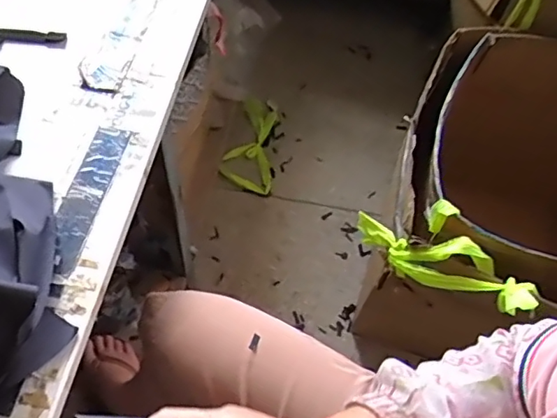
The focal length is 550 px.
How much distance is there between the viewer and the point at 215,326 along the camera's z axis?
23.57 inches

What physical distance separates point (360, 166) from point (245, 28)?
1.606 ft

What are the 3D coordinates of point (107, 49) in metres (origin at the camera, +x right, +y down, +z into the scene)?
(-0.216, -0.201, 0.695)

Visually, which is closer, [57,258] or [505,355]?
[505,355]

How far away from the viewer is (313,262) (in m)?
1.378

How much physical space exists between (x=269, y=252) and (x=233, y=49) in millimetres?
532

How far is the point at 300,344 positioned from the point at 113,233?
236 millimetres

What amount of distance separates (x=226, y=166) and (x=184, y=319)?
890mm

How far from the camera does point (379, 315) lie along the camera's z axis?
1100 mm

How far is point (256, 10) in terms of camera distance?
1483 mm

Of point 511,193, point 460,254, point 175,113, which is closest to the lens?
point 460,254

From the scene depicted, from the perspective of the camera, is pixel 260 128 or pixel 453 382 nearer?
pixel 453 382

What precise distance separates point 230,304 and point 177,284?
0.492 metres

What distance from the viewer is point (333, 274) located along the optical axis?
136.9 centimetres

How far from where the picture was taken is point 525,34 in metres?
1.122

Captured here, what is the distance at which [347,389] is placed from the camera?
57.2 cm

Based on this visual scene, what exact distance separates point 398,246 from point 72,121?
0.540 metres

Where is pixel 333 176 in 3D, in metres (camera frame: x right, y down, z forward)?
(0.151, -0.090, 1.517)

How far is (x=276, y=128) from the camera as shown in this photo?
1.599m

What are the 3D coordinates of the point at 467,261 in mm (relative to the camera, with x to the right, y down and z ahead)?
(289, 80, 839)

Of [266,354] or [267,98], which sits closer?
[266,354]

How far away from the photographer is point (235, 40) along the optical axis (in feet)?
4.685

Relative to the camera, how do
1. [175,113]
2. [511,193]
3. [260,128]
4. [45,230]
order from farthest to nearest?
1. [260,128]
2. [511,193]
3. [175,113]
4. [45,230]
